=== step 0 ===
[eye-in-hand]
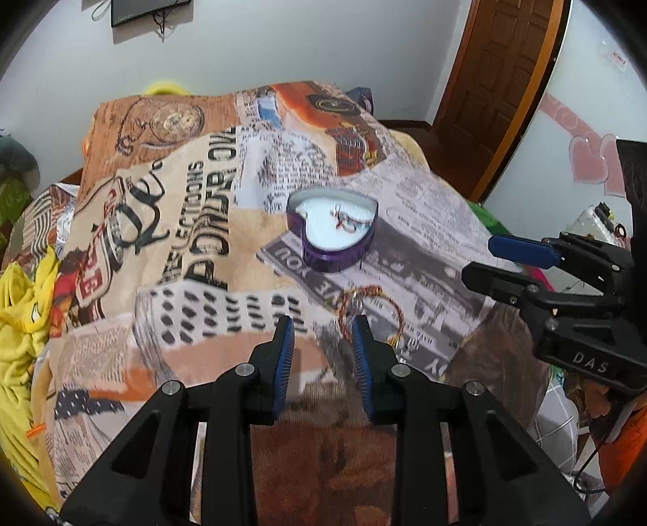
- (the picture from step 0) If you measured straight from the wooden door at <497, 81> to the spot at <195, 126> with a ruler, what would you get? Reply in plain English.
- 75.4 inches
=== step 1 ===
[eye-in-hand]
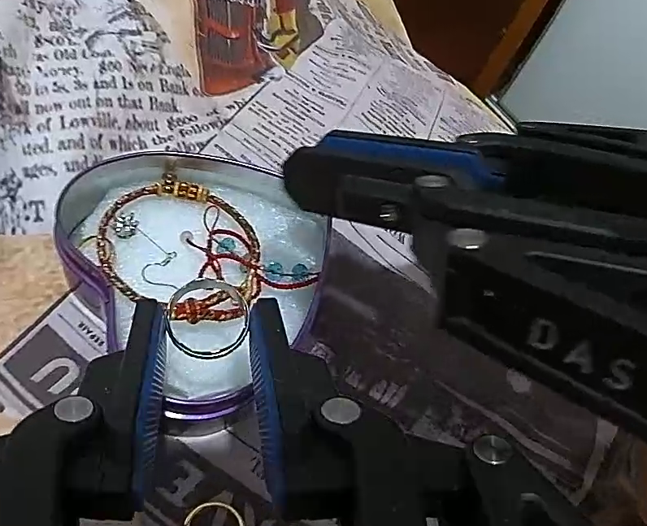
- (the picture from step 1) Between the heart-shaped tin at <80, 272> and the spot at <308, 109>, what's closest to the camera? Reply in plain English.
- The heart-shaped tin at <80, 272>, it seems.
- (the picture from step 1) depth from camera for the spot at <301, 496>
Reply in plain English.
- About 2.9 inches.
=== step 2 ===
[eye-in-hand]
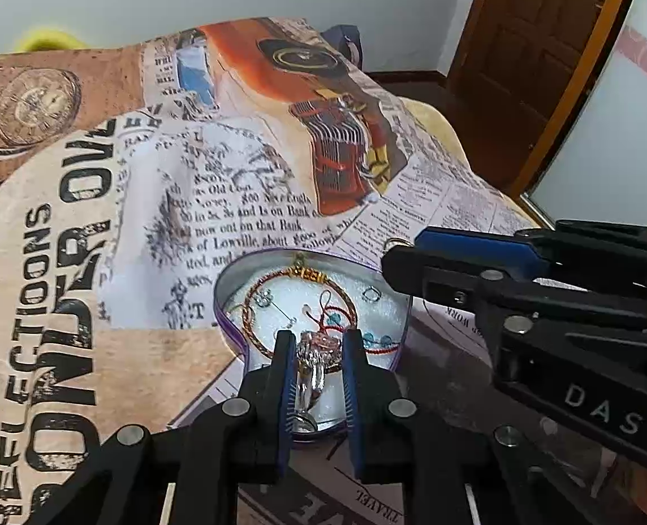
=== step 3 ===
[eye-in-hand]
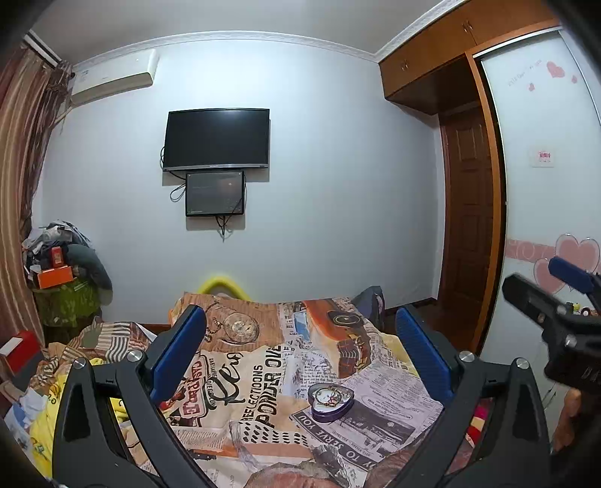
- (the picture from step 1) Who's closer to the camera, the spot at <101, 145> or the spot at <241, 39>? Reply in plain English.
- That would be the spot at <101, 145>.
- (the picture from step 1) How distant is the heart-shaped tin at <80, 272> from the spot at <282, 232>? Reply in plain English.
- Estimated: 2.9 inches.
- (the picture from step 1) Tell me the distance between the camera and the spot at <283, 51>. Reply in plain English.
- Close to 11.4 inches.
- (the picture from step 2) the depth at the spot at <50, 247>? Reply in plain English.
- The depth is 6.7 inches.
